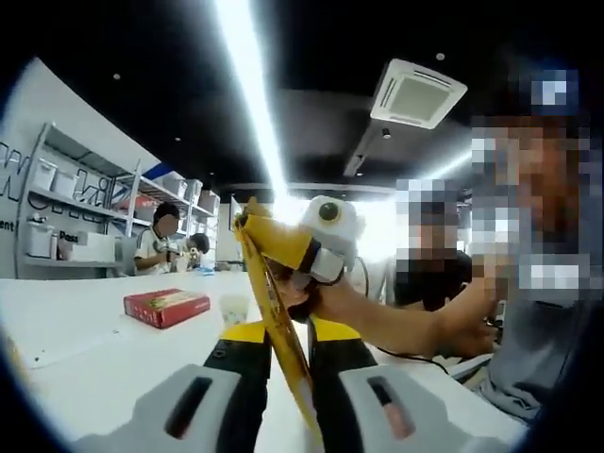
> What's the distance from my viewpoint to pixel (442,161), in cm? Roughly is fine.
~300cm
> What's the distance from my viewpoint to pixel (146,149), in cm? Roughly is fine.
~255cm
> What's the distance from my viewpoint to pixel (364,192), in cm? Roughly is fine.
~485cm
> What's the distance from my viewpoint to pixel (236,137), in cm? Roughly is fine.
~283cm
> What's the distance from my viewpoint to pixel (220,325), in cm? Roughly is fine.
~44cm
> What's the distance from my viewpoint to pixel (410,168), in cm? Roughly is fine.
~359cm
